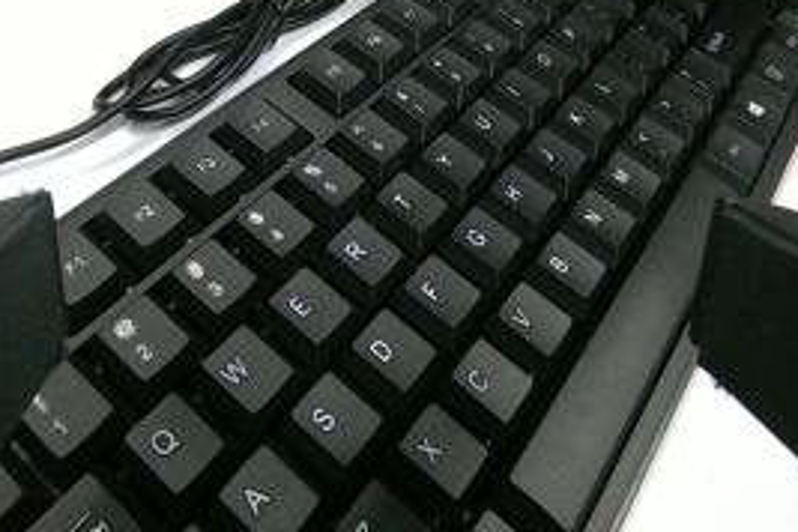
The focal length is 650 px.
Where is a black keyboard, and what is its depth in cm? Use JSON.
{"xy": [378, 276], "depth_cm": 14.4}
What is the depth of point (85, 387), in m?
0.120
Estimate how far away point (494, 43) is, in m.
0.198
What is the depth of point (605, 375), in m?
0.139
